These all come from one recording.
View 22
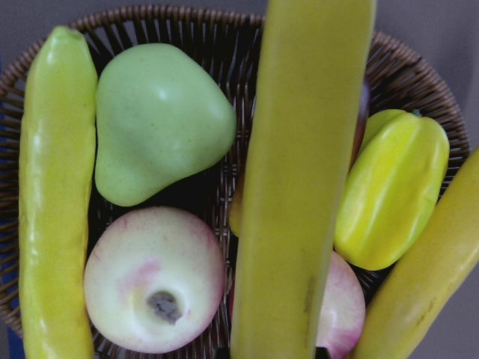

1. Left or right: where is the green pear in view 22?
left
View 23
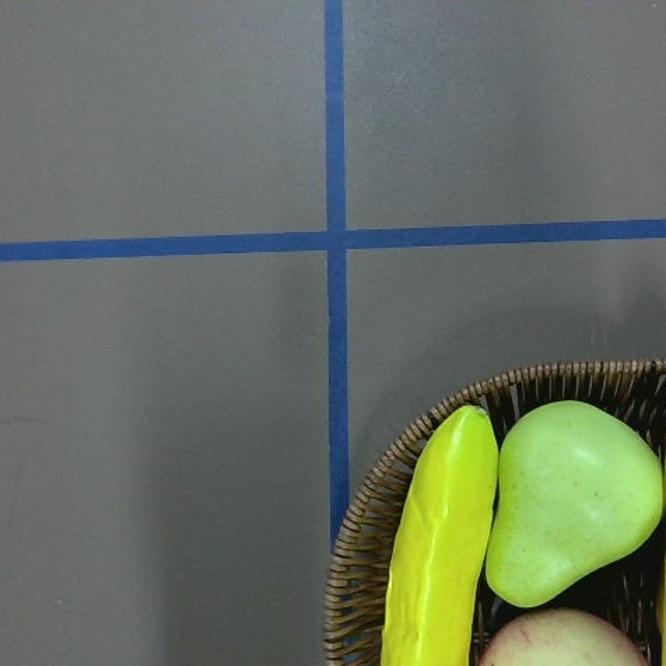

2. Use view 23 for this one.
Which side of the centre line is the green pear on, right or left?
right
